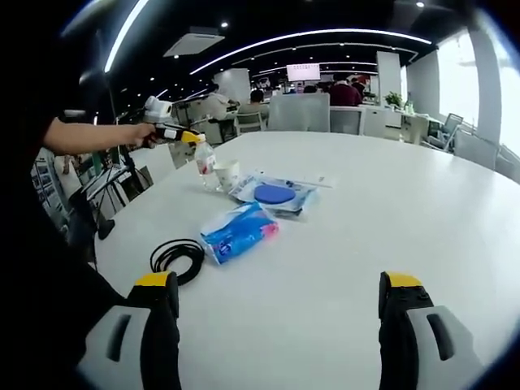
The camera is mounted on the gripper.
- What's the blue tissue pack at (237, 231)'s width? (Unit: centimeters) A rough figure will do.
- It's about 8 cm across.
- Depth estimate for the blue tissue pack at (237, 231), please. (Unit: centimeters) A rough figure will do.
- It's 32 cm away.
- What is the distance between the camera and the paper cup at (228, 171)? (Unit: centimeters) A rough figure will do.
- The depth is 46 cm.
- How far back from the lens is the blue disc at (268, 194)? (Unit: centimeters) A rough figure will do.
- Maybe 44 cm.
